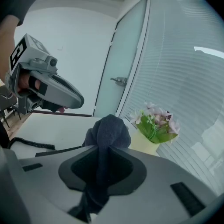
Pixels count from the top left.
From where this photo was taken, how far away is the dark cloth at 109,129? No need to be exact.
114 millimeters
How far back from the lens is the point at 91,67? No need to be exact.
1085 millimeters
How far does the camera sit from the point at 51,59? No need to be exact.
80 millimeters
